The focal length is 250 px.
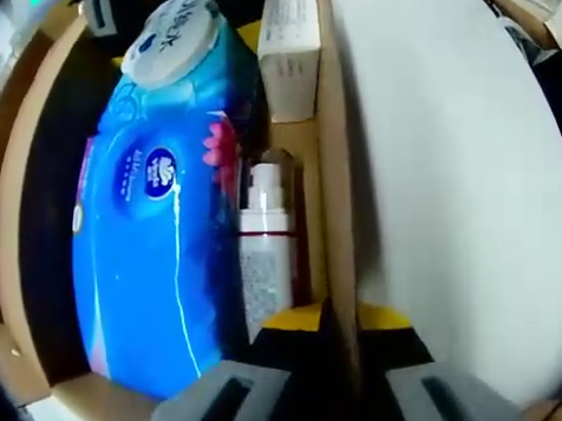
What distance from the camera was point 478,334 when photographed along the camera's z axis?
0.116 m

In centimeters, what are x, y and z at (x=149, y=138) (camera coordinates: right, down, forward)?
(-6.2, -3.1, 10.0)

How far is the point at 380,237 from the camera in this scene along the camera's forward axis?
0.455 feet

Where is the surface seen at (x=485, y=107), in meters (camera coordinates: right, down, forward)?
(0.164, -0.084, 0.138)

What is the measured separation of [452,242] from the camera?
0.427 ft

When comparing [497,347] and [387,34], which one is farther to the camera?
[387,34]

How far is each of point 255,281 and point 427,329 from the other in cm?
11.2

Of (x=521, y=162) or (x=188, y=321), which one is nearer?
(x=188, y=321)

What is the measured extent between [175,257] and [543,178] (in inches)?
10.56

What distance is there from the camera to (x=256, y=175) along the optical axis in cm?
12.7

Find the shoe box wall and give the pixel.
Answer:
[333, 163]

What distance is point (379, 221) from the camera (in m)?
0.140

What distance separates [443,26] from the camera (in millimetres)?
155

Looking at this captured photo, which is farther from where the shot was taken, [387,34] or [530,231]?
[387,34]

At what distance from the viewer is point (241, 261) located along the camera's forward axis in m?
0.116

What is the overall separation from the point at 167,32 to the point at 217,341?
16.3 centimetres

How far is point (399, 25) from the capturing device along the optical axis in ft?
0.529
